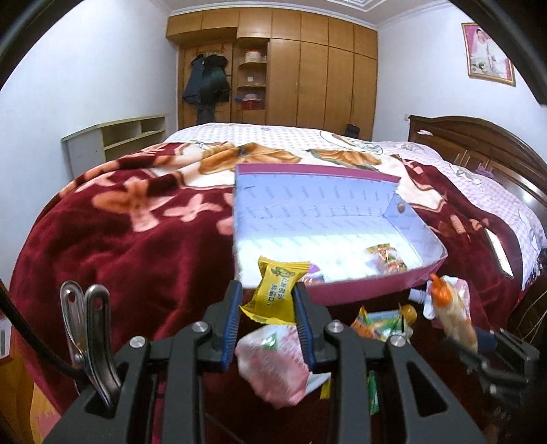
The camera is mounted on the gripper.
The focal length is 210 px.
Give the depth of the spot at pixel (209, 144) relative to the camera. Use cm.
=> 77 centimeters
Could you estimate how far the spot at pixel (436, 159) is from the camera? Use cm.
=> 92 centimeters
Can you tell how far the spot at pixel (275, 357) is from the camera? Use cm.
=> 14 centimeters
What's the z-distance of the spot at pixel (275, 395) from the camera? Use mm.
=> 124 millimeters
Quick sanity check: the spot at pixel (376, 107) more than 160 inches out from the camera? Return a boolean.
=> false
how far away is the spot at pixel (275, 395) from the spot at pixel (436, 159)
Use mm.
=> 1464 millimeters
